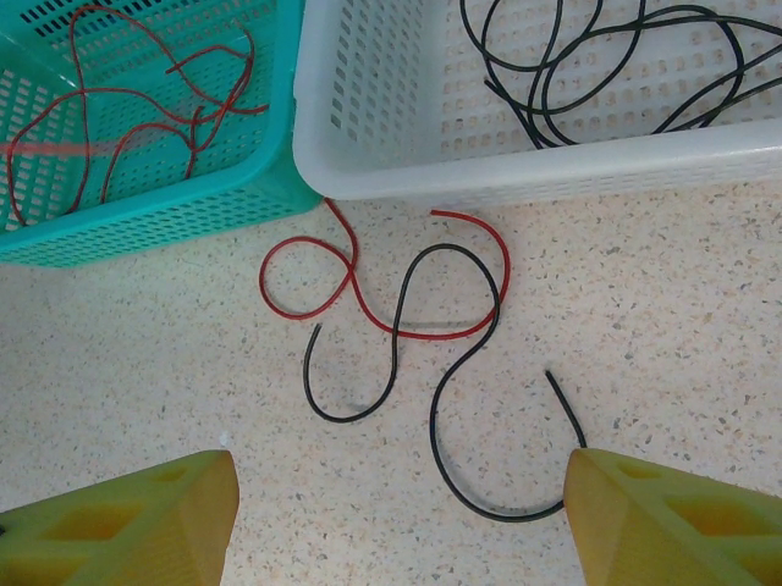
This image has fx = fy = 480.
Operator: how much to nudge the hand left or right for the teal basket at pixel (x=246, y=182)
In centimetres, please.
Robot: For the teal basket at pixel (x=246, y=182): 7.9cm left.
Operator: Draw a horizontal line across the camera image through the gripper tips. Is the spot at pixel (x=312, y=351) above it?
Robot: Yes.
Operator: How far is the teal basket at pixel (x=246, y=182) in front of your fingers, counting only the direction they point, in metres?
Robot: The teal basket at pixel (x=246, y=182): 0.182m.
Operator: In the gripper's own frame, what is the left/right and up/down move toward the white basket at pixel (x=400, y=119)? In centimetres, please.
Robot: Go 0.2cm right and 4.0cm up.
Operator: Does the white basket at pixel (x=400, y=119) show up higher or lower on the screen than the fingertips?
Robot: The white basket at pixel (x=400, y=119) is higher in the photo.
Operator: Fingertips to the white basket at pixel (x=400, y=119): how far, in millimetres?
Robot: Something like 259mm.
